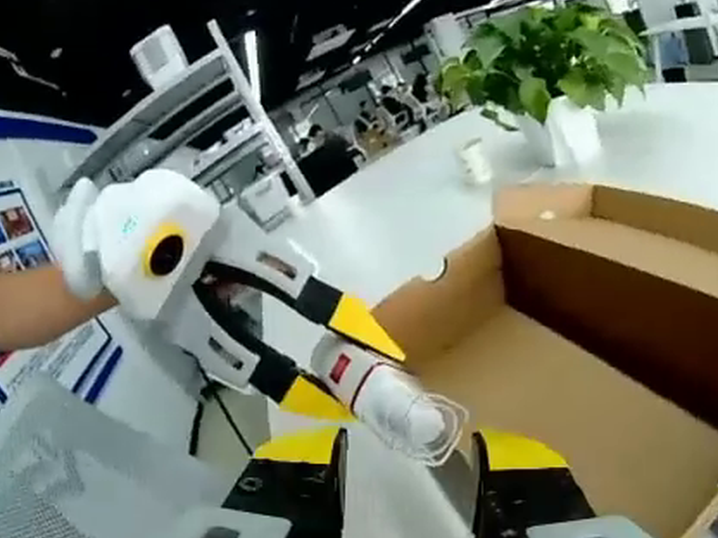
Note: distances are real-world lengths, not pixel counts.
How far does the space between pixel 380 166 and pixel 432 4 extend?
525.5 centimetres

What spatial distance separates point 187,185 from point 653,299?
10.77 inches

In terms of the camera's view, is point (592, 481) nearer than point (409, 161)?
Yes

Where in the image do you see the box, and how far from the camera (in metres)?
(670, 316), 0.161 metres

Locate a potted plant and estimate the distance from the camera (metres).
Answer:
[549,57], 0.442 metres

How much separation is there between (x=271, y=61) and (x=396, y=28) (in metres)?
2.197

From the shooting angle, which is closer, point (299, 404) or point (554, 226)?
point (299, 404)

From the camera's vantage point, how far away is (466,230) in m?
0.566

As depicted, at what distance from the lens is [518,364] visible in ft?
0.945

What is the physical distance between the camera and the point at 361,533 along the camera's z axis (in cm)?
23.4

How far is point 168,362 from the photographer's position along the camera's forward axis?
2195mm

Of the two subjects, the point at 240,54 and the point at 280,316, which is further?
the point at 240,54

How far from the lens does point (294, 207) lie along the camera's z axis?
1513 millimetres

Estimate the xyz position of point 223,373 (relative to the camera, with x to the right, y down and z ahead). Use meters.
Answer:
(-0.078, 0.058, 0.191)

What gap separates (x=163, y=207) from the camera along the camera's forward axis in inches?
5.96

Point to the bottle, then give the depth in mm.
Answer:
(380, 399), 160 mm

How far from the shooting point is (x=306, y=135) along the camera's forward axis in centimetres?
559.4

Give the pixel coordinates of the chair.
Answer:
(33, 506)

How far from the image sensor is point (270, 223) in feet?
7.391

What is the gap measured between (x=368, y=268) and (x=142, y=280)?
1.676 feet

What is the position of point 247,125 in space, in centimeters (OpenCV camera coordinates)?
(-103.9, -128.3, 302.7)
